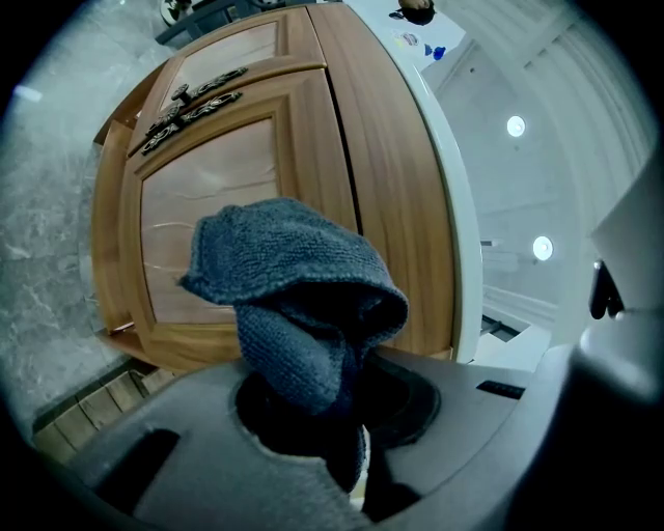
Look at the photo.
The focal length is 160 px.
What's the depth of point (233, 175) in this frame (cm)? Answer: 10.5 centimetres.
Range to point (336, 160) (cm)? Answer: 9.8 centimetres.
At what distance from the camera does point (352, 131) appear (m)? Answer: 0.096 metres.
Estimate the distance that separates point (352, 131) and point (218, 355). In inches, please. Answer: 8.5 inches.
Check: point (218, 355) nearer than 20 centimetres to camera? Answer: Yes.
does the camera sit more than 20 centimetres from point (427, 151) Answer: No.
